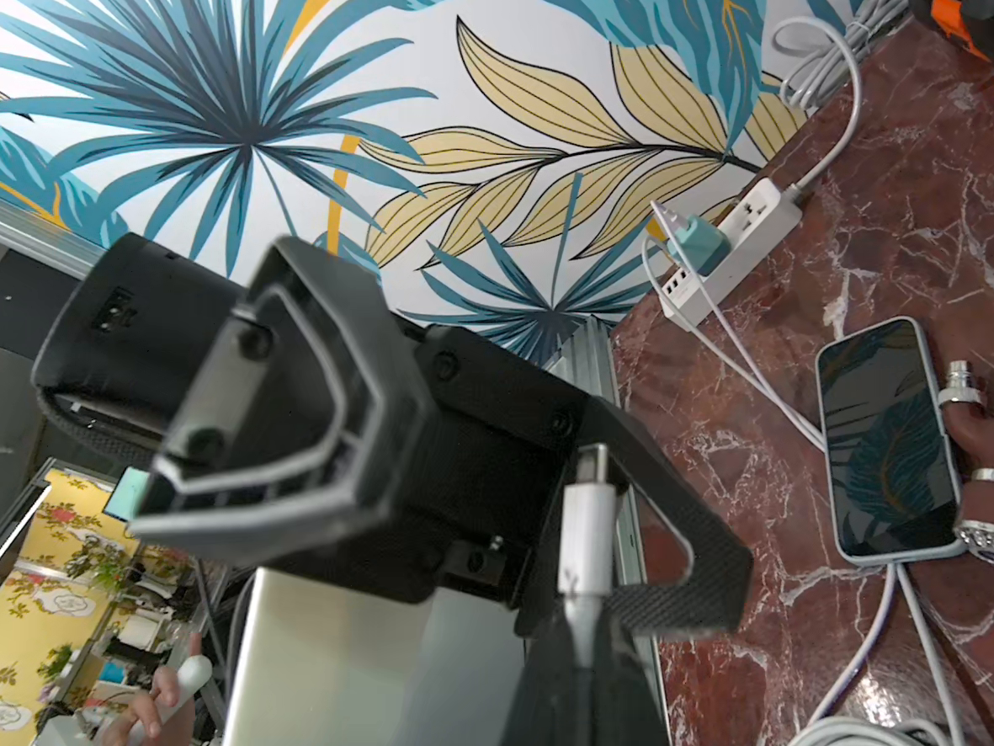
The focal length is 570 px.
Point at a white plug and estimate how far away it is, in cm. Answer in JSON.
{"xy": [763, 219], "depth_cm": 53.4}
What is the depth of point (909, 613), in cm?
32.1
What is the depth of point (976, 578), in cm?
30.2
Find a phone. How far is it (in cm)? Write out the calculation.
Pixel: (892, 471)
Opposite edges: (874, 325), (903, 561)
Apparent span = sqrt((903 - 874)^2 + (561 - 325)^2) = 238 px
True span ≈ 15.0 cm
Depth = focal length * true span / apparent span = 570 * 15.0 / 238 = 35.9 cm
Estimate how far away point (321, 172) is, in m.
0.66
